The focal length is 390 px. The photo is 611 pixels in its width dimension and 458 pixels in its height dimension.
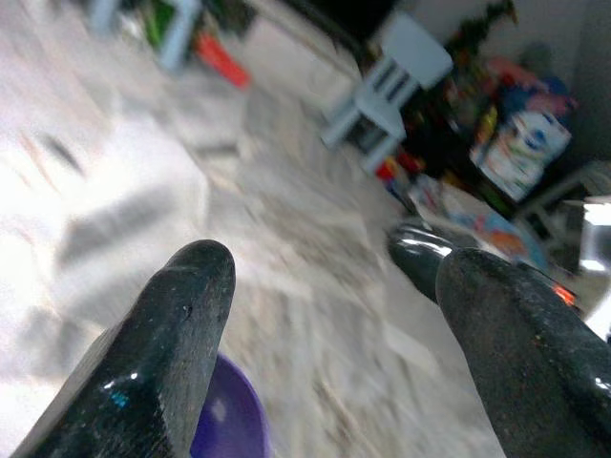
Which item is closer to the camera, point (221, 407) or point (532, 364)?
point (532, 364)

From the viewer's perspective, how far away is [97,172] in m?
0.988

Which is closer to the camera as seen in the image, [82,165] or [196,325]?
[196,325]

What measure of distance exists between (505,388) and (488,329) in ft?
0.038

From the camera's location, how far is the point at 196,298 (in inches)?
2.73

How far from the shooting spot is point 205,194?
118.7cm

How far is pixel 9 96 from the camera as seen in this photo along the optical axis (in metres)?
0.954

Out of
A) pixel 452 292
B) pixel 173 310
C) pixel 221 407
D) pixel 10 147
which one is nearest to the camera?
pixel 173 310

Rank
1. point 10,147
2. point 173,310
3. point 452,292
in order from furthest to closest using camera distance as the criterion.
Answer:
point 10,147 > point 452,292 > point 173,310

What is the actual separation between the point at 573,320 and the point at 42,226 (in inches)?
38.94

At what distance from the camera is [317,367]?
3.520ft

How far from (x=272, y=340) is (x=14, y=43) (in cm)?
107.8

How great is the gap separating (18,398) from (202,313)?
803mm

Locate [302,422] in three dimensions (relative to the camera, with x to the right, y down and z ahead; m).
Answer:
(-0.013, 0.470, 0.940)

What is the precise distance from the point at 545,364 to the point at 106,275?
937 millimetres

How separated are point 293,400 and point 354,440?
206 millimetres

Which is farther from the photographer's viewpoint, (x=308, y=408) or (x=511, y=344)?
(x=308, y=408)

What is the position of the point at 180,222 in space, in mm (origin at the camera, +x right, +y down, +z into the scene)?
(-348, -20, 1060)

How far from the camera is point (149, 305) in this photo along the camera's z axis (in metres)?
0.063

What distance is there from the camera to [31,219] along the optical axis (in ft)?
2.715

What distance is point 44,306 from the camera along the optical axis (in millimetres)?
756

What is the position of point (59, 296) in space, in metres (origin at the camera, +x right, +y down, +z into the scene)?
(-0.504, 0.135, 0.782)

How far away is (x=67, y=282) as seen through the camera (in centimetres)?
80.3
